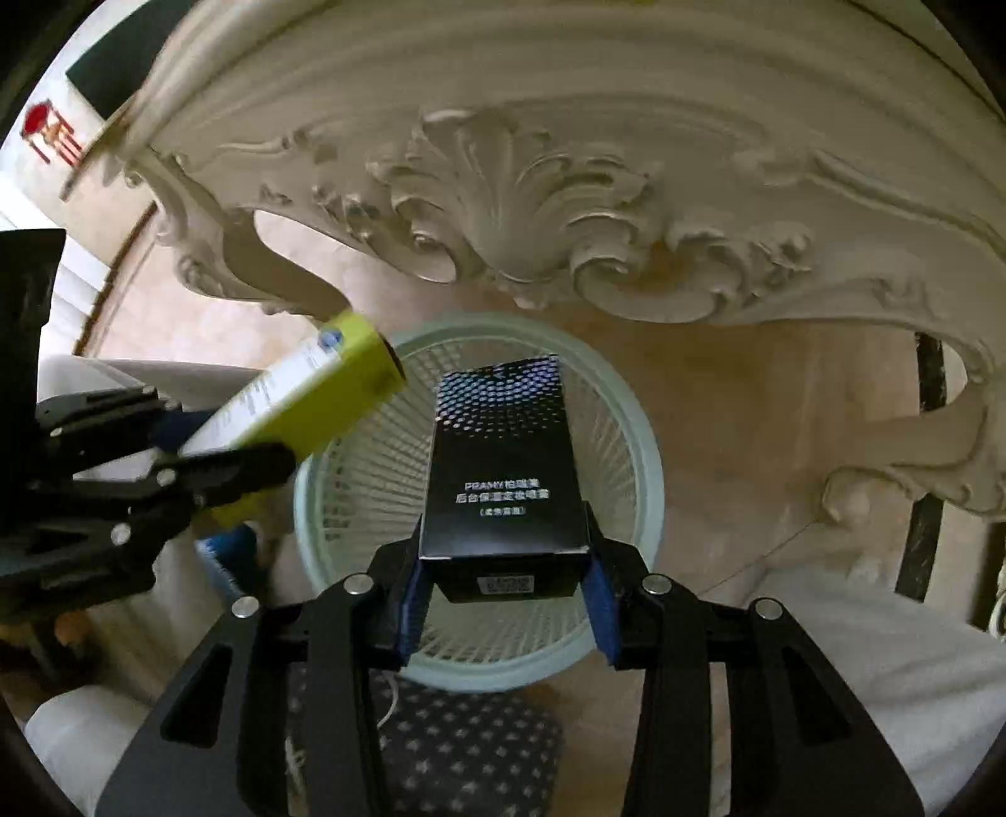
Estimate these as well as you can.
How wide is the black box seen at (504, 523), so I know how far to open the claw (m)? Tell me briefly.
Answer:
Maybe 0.039 metres.
At what distance from the camera does the black box seen at (504, 523) appear (m)? Tell me briefly.
Answer:
Depth: 0.091 metres.
